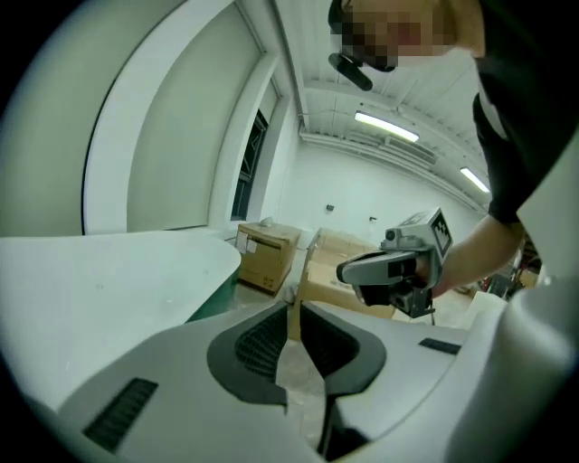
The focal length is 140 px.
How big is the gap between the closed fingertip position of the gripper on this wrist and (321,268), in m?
0.763

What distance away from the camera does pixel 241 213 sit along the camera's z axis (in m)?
2.062

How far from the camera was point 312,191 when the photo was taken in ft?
10.553

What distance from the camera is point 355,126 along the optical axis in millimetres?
2335

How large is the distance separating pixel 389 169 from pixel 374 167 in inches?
16.92

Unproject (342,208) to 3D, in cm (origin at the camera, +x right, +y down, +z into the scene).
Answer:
(124.9, -59.7, 317.4)

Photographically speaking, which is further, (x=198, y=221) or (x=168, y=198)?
(x=198, y=221)

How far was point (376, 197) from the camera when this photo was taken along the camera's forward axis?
2993 mm

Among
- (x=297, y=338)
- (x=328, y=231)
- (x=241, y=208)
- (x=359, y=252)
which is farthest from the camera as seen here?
(x=241, y=208)

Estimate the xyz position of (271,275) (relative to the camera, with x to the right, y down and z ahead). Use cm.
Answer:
(-16.2, 36.0, 111.8)

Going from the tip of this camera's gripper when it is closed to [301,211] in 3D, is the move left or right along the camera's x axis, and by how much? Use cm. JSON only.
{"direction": "right", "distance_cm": 25.5}

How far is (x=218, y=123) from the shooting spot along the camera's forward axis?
3.106 ft

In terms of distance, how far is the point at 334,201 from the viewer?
318.1 centimetres

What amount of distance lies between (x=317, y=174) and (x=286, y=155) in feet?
3.420

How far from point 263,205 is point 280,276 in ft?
4.291

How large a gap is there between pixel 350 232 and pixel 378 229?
2.427 feet

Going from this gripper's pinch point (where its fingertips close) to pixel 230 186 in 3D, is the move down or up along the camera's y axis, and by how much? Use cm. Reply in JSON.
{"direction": "up", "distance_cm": 47.8}

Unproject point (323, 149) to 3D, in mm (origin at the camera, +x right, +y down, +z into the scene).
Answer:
(801, -2066, 3025)

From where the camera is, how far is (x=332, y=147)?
294.7 centimetres

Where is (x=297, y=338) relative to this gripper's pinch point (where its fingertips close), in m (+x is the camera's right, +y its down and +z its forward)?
(0.031, 0.612, 0.621)

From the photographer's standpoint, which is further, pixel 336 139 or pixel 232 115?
pixel 336 139

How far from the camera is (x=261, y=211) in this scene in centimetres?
207.2

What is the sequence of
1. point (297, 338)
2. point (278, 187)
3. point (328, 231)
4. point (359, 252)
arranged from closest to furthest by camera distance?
1. point (297, 338)
2. point (359, 252)
3. point (328, 231)
4. point (278, 187)

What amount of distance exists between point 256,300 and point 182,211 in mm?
956

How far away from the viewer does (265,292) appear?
1162 millimetres

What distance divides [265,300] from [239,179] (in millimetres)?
1579

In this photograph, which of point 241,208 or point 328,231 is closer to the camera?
point 328,231
